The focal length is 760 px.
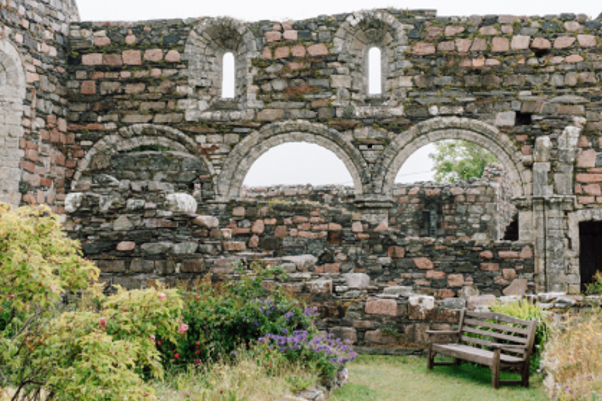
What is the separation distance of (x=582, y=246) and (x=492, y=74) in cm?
672

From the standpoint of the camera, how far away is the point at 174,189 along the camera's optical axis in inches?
559

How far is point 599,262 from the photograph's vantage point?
18.9 meters

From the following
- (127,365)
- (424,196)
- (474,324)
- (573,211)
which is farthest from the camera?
(424,196)

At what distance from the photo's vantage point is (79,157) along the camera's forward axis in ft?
52.9

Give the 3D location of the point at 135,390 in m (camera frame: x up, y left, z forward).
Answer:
(-1.08, 0.94, 4.57)

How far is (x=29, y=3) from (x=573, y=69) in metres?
10.6

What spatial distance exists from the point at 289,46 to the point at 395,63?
2.23 metres

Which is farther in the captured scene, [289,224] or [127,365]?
[289,224]

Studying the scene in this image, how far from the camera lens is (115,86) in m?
16.1

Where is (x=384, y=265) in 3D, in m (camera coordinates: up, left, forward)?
(-1.20, -1.57, 14.34)

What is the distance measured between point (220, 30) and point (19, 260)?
12.1 metres

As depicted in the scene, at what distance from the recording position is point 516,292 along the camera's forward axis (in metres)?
13.9

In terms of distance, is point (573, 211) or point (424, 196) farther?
point (424, 196)

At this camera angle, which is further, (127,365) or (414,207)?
(414,207)

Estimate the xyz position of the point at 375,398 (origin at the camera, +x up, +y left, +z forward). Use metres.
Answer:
(-2.09, -0.81, 8.28)

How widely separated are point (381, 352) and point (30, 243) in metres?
6.74

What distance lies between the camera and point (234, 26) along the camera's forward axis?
15.8 m

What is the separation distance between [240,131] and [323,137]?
1.72 meters

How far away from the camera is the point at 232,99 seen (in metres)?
16.1

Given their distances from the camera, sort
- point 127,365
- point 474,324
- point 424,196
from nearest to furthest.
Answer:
point 127,365 < point 474,324 < point 424,196

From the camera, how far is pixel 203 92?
634 inches

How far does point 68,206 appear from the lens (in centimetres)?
1058
